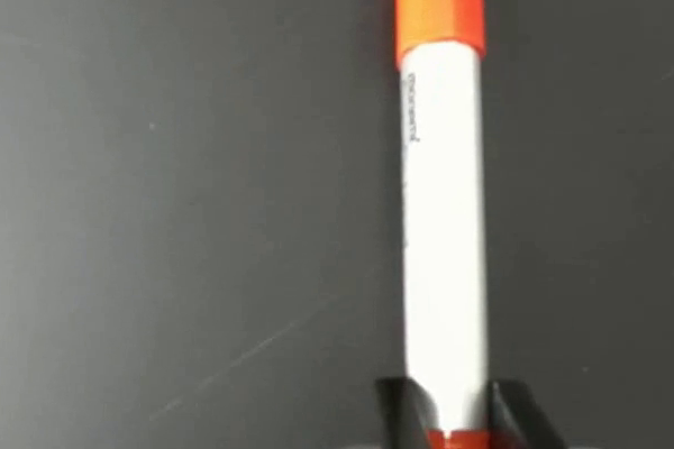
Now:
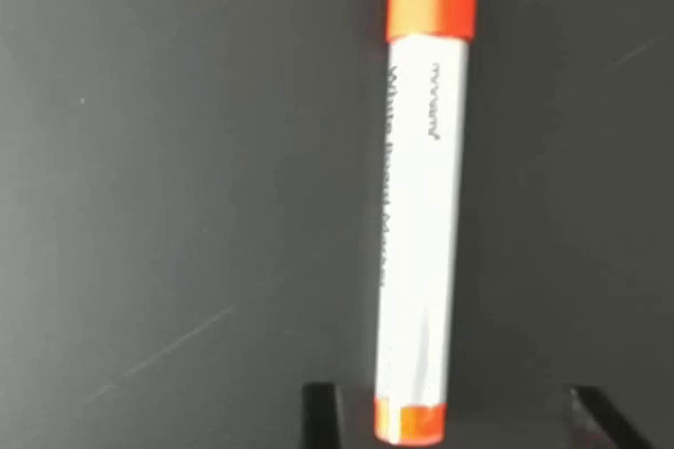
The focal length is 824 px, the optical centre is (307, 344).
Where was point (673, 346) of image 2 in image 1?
out of view
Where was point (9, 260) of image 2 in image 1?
[81, 281]
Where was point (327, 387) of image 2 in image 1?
[406, 386]
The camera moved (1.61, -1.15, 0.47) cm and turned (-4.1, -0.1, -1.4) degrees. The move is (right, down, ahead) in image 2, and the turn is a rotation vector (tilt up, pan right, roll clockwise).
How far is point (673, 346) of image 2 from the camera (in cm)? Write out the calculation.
Match in image 1: out of view, so can't triangulate
Depth ≈ 21.1 cm
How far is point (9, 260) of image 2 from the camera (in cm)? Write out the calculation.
Match in image 1: (81, 281)
Lens distortion: small
With the camera's turn undone = (81, 281) rotated by (4.1, 0.1, 1.4) degrees = (83, 216)
Disparity in x = 83 − 9 = 74 px
Pixels from centre = 83 − 307 = -224 px
Depth = (focal length × move right − pixels from centre × move ahead) / disparity = (824 × 1.61 − (-224) × 0.47) / 74 = (1326.64 − (-105.28)) / 74 = 1431.92 / 74 = 19.4 cm
